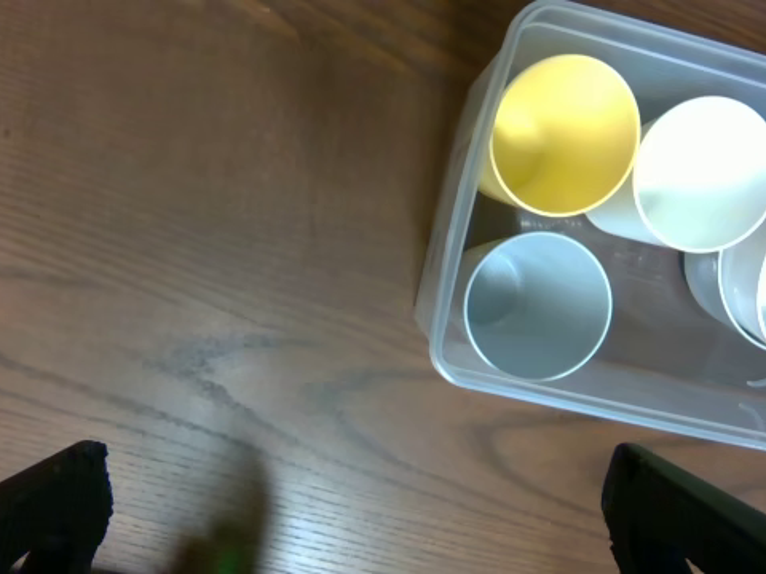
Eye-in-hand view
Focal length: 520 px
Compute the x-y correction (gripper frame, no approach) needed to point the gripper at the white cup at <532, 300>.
Go 11.4 centimeters to the right and 7.8 centimeters down.

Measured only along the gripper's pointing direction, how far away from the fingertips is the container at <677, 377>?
Approximately 22.9 centimeters.

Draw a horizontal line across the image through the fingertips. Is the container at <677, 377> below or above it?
In the image, the container at <677, 377> is above the fingertips.

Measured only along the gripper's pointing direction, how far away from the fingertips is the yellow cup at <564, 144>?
Approximately 23.8 centimeters.

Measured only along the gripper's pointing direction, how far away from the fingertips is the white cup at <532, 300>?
Approximately 21.8 centimeters.

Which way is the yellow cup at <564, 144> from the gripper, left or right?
That's right.

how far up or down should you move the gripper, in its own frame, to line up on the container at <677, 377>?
Move the gripper 14.5 centimeters down.

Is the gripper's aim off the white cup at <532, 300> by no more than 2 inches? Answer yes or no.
no

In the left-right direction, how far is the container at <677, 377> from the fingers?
Probably 23.2 centimeters to the right.

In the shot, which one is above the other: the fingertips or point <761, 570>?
The fingertips appear above point <761, 570> in the shot.

